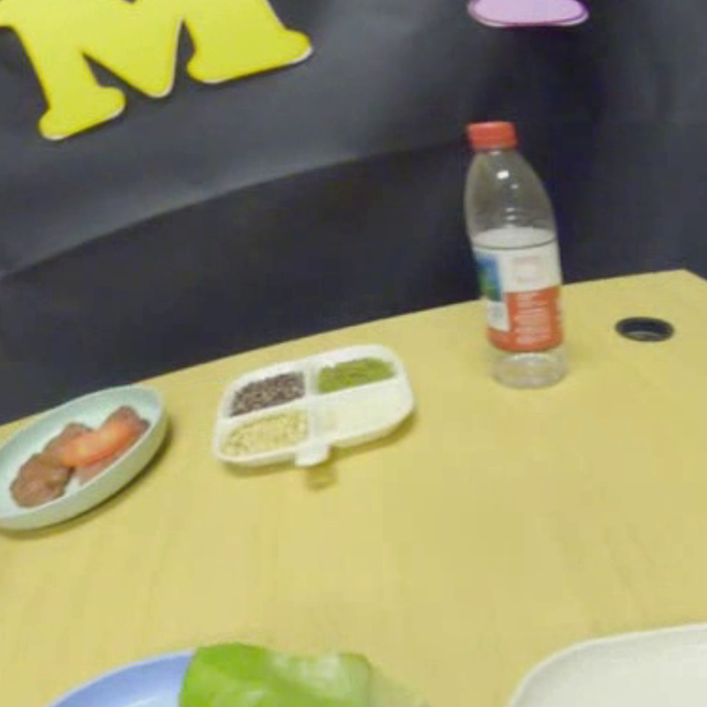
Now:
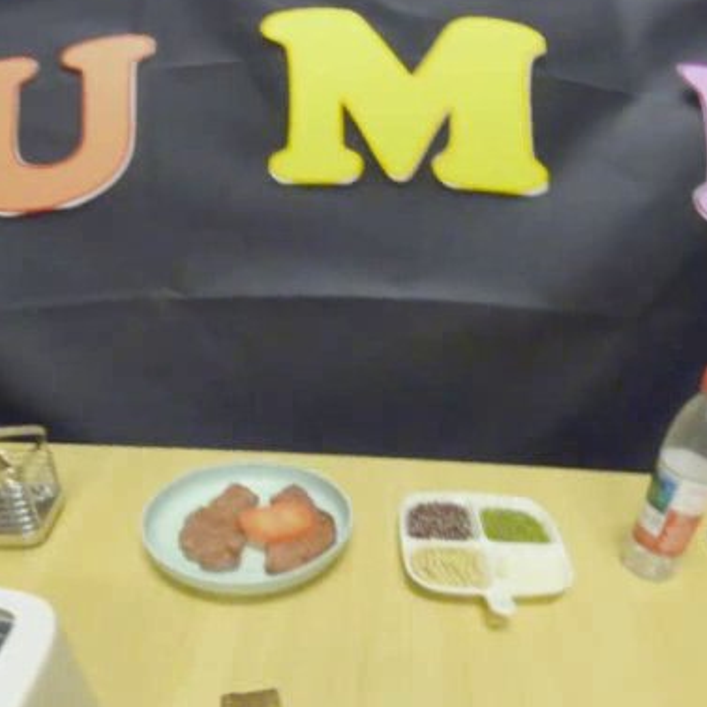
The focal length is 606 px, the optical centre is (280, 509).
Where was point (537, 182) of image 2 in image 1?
[299, 49]
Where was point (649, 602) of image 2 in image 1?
[529, 413]
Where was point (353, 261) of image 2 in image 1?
[144, 183]
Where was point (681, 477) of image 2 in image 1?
[499, 250]
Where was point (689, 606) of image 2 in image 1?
[591, 407]
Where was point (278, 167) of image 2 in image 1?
[49, 127]
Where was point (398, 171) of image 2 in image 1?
[158, 88]
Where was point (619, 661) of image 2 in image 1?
[489, 491]
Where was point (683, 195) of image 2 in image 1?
[456, 12]
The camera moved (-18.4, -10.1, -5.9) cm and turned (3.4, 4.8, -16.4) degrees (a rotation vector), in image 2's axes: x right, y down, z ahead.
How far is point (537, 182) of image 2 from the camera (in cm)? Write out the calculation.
In image 1: (299, 49)
Lens distortion: too large to triangulate
Depth ≈ 61.7 cm
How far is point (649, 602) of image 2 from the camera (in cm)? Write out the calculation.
In image 1: (529, 413)
Lens distortion: too large to triangulate
Depth ≈ 48.6 cm
